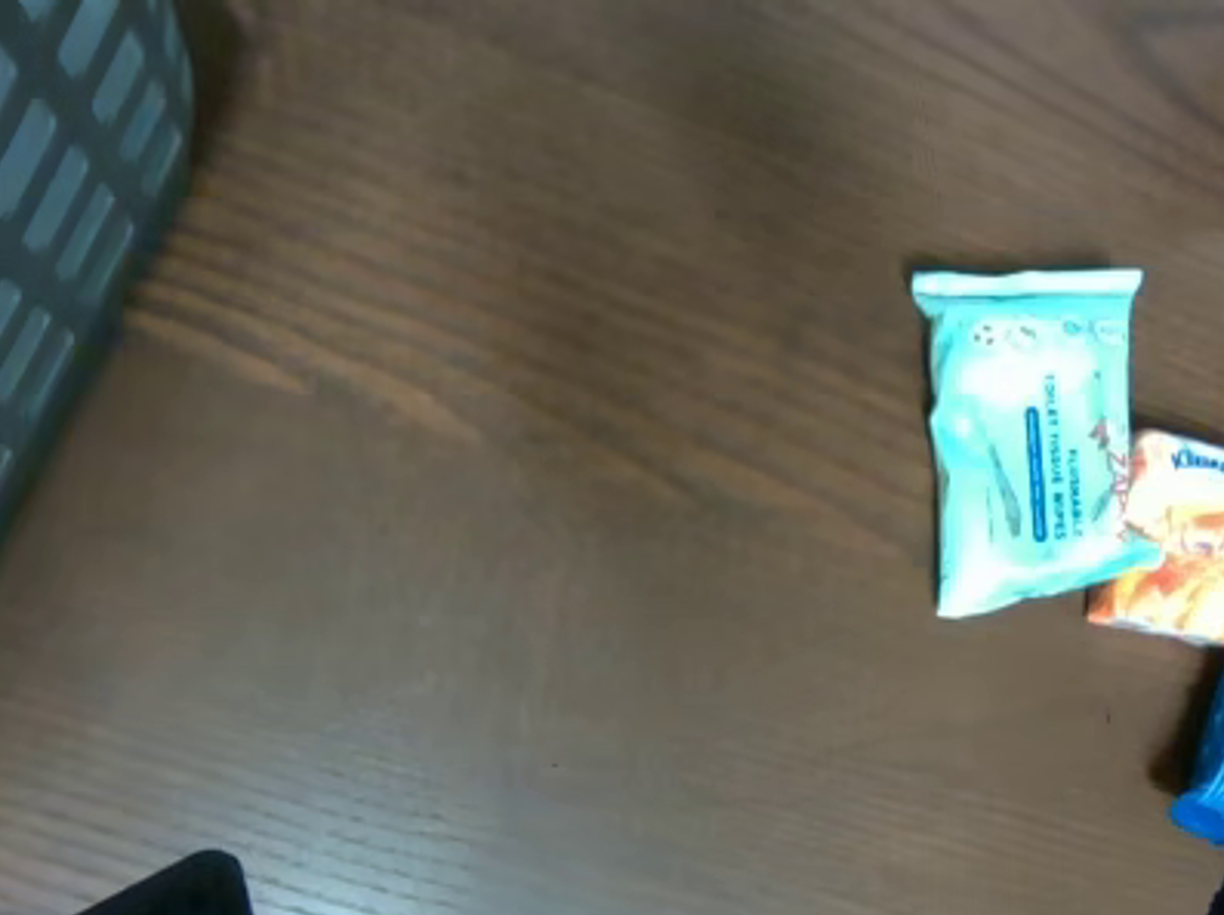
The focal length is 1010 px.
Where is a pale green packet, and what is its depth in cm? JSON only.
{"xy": [1028, 352], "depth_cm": 36.8}
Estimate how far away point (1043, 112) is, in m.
0.407
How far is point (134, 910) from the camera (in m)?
0.082
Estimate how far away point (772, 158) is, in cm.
38.0
